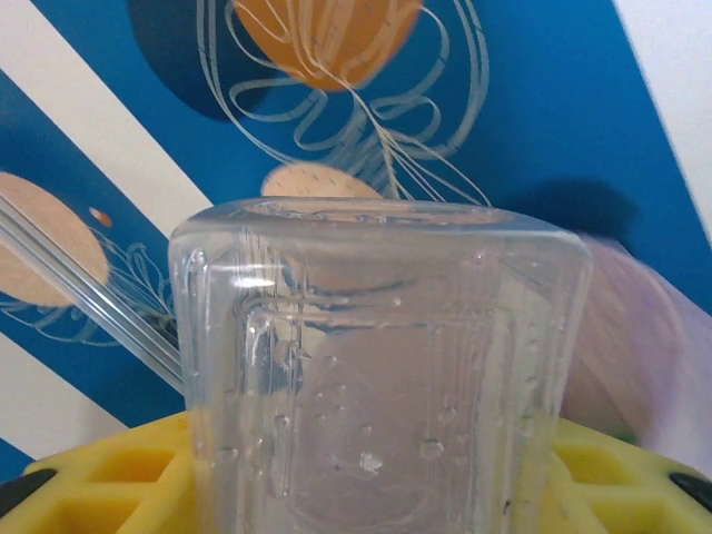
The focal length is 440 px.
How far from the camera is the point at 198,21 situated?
1.206 feet

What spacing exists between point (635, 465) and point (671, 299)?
0.197 metres

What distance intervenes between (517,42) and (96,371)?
2.545 ft

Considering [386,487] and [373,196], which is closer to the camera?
[386,487]

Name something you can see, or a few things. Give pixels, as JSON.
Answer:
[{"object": "square clear bottle", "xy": [378, 368]}]

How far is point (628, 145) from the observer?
0.994ft

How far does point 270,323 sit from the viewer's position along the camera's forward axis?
6.3 cm

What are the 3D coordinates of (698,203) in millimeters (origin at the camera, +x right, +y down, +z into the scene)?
(246, -46, 309)

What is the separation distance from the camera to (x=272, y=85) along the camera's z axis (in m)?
0.380

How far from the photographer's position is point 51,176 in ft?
1.970

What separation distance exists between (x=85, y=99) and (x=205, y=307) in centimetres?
53.3

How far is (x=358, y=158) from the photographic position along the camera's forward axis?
0.396m

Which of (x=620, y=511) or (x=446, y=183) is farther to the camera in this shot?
(x=446, y=183)

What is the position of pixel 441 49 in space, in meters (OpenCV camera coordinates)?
(0.062, -0.155, 0.310)

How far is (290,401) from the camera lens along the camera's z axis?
0.064 m

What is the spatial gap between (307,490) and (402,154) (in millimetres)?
341

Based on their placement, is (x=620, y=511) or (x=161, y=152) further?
(x=161, y=152)

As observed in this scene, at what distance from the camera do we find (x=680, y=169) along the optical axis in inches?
11.81
